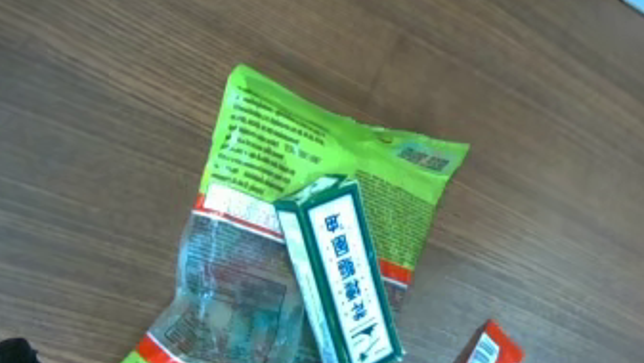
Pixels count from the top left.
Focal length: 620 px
[request] What's the distance from my viewpoint to the spot at pixel [35, 6]? (in centimetres) Just the number.
[reply] 28.3
[request] In terms of distance to the camera, which is greater: the spot at pixel [379, 151] or the spot at pixel [633, 287]?
[reply] spot at pixel [633, 287]
[request] Estimate how far the spot at pixel [190, 134] lies from the spot at pixel [379, 151] in the physical scene. (in centimetres) Just the number.
[reply] 9.6
